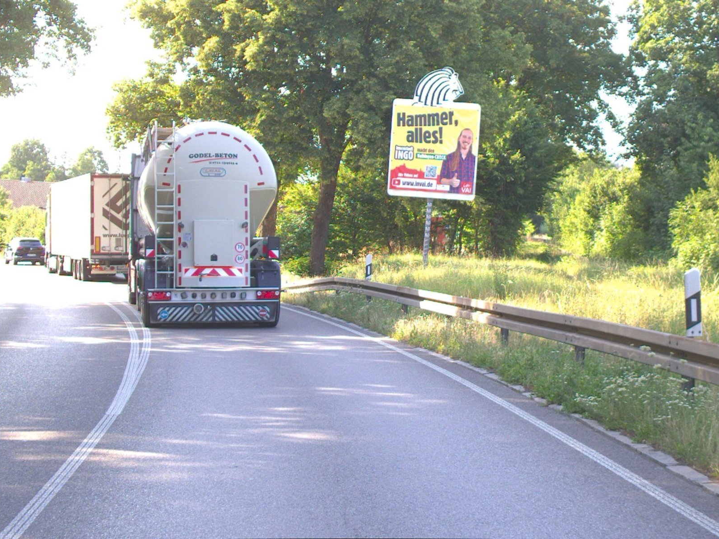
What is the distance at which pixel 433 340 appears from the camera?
23542mm

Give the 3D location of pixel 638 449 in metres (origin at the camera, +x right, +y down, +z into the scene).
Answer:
(2.09, 1.34, 11.52)

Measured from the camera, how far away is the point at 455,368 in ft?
63.5

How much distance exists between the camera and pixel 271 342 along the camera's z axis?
2403 cm

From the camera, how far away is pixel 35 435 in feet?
40.5

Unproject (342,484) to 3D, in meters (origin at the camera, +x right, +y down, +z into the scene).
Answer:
(-0.11, 1.37, 9.85)

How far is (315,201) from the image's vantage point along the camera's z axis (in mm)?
53802

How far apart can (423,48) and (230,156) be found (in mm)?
18026

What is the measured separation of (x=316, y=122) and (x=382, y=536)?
126ft

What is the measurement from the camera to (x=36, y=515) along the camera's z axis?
867cm

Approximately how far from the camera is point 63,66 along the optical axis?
143ft

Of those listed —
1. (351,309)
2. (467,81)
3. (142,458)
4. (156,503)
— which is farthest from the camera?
(467,81)

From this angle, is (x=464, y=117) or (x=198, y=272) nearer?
(x=198, y=272)

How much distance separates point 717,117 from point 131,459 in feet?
191

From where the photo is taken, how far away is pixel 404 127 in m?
45.5

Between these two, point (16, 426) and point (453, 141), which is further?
point (453, 141)

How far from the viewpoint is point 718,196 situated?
198ft

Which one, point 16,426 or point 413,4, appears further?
point 413,4

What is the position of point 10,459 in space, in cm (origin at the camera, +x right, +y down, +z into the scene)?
(-247, 134, 1089)

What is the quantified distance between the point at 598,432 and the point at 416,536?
4.94 m

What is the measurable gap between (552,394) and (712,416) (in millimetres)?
3842

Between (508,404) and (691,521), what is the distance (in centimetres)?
633

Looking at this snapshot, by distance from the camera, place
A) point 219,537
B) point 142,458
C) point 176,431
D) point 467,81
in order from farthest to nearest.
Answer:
1. point 467,81
2. point 176,431
3. point 142,458
4. point 219,537
